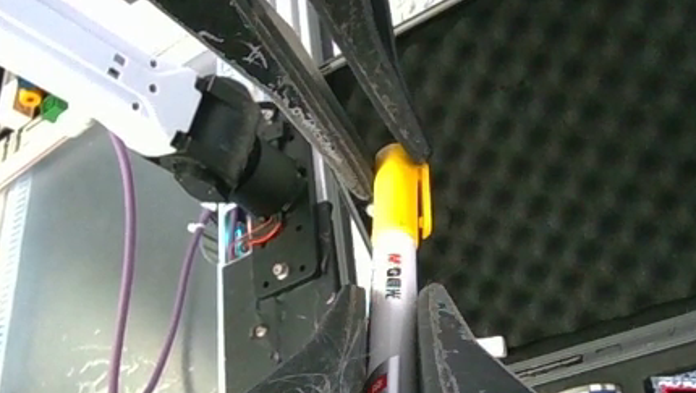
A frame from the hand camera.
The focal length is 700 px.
camera-to-spot at [269, 146] distance: 0.613 m
nearer item, the spot at [216, 278] vs the spot at [428, 257]: the spot at [428, 257]
real distance the spot at [575, 78] to the spot at [26, 251]: 0.746 m
the spot at [549, 253] depth from viewpoint: 0.398 m
d_depth(the spot at [26, 251], the spot at [575, 78]): 0.520 m
the spot at [410, 57] distance from viewpoint: 0.396 m
